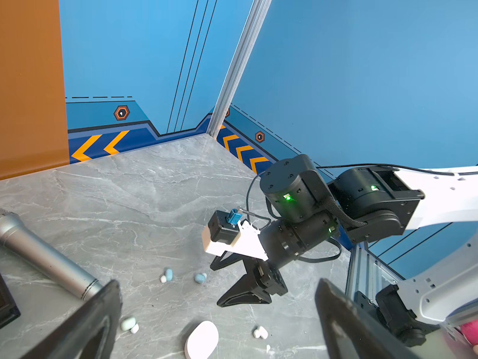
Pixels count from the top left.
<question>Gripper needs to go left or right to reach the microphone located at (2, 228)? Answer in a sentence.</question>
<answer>Measured against the claw, the microphone located at (2, 228) lies left.</answer>
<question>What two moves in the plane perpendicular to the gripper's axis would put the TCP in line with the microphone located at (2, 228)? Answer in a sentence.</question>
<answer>To line the gripper up with the microphone located at (2, 228) in its own frame, it should move 33.9 cm left and 12.5 cm down.</answer>
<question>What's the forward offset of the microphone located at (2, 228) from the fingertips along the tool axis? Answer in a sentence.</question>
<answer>The approach depth from the fingertips to the microphone located at (2, 228) is about 19.2 cm.</answer>
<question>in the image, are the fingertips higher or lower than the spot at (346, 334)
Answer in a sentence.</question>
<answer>In the image, the fingertips appear higher than the spot at (346, 334).</answer>
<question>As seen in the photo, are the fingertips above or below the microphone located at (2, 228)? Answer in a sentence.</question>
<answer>In the photo, the fingertips are below the microphone located at (2, 228).</answer>
